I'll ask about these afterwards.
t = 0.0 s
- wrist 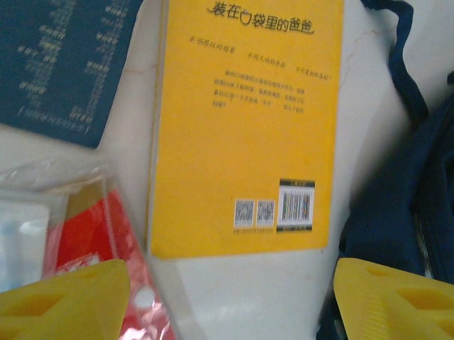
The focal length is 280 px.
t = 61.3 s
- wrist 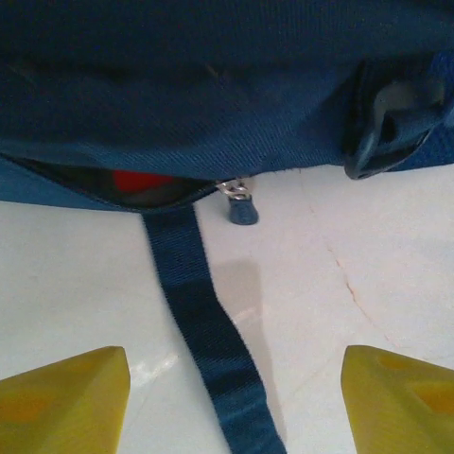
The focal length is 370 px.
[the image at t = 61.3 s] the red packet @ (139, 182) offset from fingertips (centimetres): left 3.6, up 2.5 and forward 6.2
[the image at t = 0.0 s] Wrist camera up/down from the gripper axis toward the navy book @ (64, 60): up
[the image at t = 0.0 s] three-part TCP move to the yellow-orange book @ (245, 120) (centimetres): right 0.9, up 1.8 and forward 11.3
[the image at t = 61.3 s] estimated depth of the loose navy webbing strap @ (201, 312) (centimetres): 16.5
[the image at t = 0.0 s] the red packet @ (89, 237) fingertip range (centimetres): 10.4
